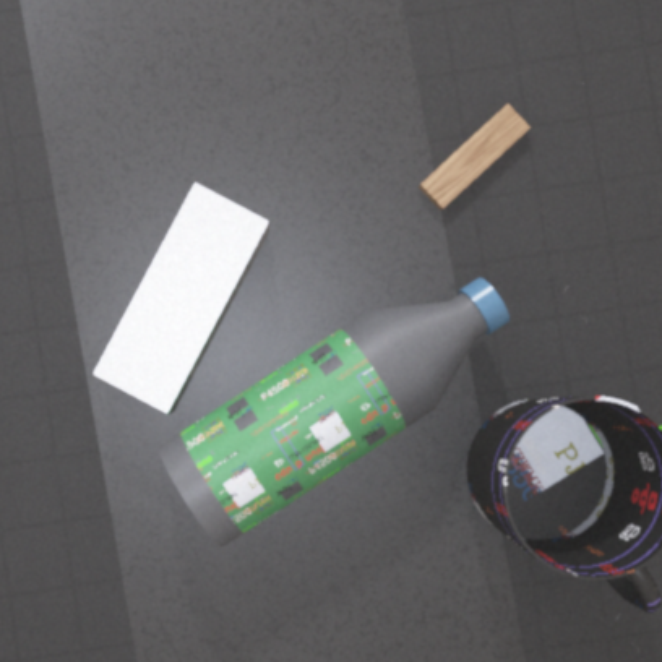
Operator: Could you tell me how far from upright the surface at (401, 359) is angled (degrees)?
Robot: 86
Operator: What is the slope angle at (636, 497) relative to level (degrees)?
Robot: 88
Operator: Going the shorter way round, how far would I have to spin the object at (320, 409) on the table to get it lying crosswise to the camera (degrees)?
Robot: 33
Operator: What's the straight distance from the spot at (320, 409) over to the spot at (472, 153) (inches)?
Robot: 7
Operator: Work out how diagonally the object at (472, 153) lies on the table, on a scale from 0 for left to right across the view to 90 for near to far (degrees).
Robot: 43
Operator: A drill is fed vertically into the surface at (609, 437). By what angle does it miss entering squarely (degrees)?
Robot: 87
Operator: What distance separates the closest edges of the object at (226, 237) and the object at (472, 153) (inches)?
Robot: 4
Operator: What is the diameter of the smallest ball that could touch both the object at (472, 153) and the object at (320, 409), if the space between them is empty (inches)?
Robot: 2
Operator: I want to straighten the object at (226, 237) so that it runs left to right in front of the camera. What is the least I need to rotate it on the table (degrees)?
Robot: 62
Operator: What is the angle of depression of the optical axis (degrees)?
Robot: 84
